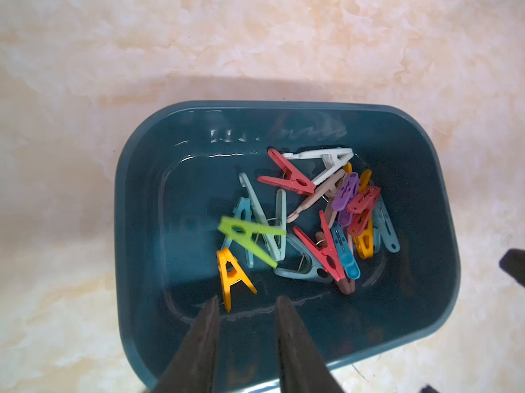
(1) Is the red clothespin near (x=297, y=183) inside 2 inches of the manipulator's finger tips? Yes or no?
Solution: No
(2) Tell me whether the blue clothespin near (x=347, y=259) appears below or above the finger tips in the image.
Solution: Above
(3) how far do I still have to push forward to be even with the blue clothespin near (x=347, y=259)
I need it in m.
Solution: Roughly 0.085 metres
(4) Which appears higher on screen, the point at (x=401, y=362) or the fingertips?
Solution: The fingertips
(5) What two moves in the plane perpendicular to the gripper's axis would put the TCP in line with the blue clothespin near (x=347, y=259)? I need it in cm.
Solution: Right 9.3 centimetres; down 5.2 centimetres
